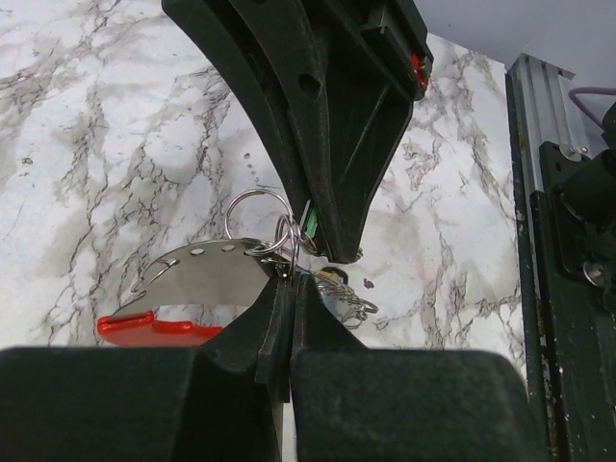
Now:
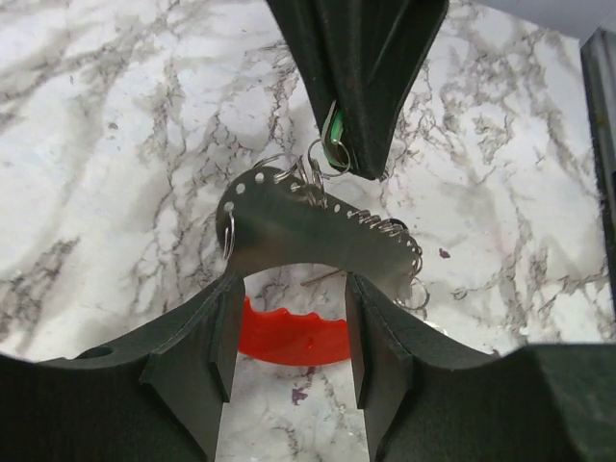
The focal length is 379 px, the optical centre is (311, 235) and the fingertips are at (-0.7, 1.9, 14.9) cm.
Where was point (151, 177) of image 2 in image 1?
[69, 216]
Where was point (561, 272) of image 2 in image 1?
[479, 296]
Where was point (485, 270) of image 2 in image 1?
[407, 298]
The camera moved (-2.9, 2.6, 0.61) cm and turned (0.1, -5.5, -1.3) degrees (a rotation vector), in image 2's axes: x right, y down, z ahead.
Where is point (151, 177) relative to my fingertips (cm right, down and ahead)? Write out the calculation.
Match in image 1: (69, 216)
Lens distortion: small
Corrected for the turn = (69, 216) rotated by (-0.1, 5.5, 1.3) degrees = (118, 213)
Parallax in y = 213 - 177 = 36 px
Pixels from centre = 213 - 235 = -22 px
Depth = (focal length * move down - pixels from centre * move ahead) / parallax = (379 * 2.6 - (-22) * 0.61) / 36 = (985.4 - (-13.42)) / 36 = 998.82 / 36 = 27.7 cm
Right of the camera = (x - centre x) * depth / focal length = (151 - 311) * 27.7 / 379 = -11.7 cm
Down from the camera = (y - centre y) * depth / focal length = (177 - 235) * 27.7 / 379 = -4.2 cm
Offset = (right, down, depth) - fingertips = (-11.7, -4.2, 27.7) - (-0.7, 1.9, 14.9) = (-11.0, -6.1, 12.8) cm
Between the fingers? no
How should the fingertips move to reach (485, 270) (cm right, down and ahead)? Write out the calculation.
Match in image 1: (407, 298)
Lens distortion: small
Corrected for the turn = (407, 298) rotated by (-0.1, 5.5, 1.3) degrees = (445, 303)
Parallax in x = 445 - 485 = -40 px
Pixels from centre = 445 - 311 = 134 px
Depth = (focal length * move right - pixels from centre * move ahead) / parallax = (379 * (-2.9) - 134 * 0.61) / (-40) = (-1099.1 - 81.74) / (-40) = -1180.84 / (-40) = 29.5 cm
Right of the camera ≈ 13.7 cm
Down from the camera ≈ 2.8 cm
Offset = (right, down, depth) - fingertips = (13.7, 2.8, 29.5) - (-0.7, 1.9, 14.9) = (14.4, 0.9, 14.6) cm
Between the fingers? no
